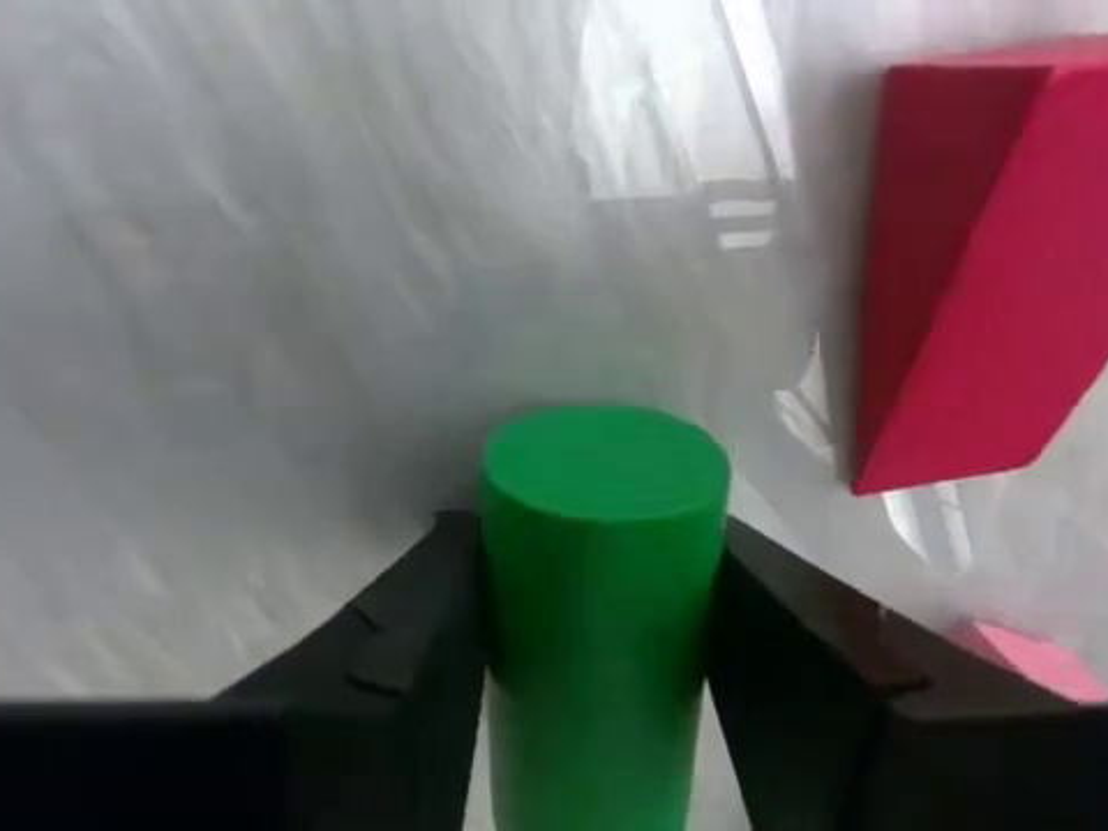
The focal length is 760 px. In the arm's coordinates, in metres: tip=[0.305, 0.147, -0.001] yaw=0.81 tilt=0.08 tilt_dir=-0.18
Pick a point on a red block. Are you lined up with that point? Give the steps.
Red block: at (1009, 257)
Spot straight below the gripper: (593, 542)
Gap right in the picture: about 0.041 m
Gap up in the picture: about 0.044 m
Picture right, in the arm's axes = (cos(yaw), sin(yaw)) = (cos(0.81), sin(0.81)) = (0.689, 0.724)
Picture up, in the arm's axes = (-sin(yaw), cos(yaw)) = (-0.724, 0.689)
Move = gap right * picture right + gap up * picture up = 0.041 * (0.689, 0.724) + 0.044 * (-0.724, 0.689) = (-0.004, 0.060) m
New position = tip + move = (0.305, 0.147) + (-0.004, 0.060) = (0.301, 0.207) m
Distance to move = sqrt((-0.004)^2 + 0.060^2) = 0.060 m
Lined up (within 0.02 m)? 0.060 >= 0.02, so no
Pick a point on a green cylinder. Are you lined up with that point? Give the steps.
Green cylinder: at (605, 603)
Spot straight below the gripper: (593, 542)
Gap right in the picture: about -0.003 m
Gap up in the picture: about 0.009 m, after correcting for the viewing angle (in raw pixels, the point is below the landing spot)
Picture right, in the arm's axes = (cos(yaw), sin(yaw)) = (cos(0.81), sin(0.81)) = (0.689, 0.724)
Picture up, in the arm's axes = (-sin(yaw), cos(yaw)) = (-0.724, 0.689)
Move = gap right * picture right + gap up * picture up = -0.003 * (0.689, 0.724) + 0.009 * (-0.724, 0.689) = (-0.009, 0.004) m
New position = tip + move = (0.305, 0.147) + (-0.009, 0.004) = (0.296, 0.151) m
Distance to move = sqrt((-0.009)^2 + 0.004^2) = 0.010 m
Lined up (within 0.02 m)? 0.010 < 0.02, so yes
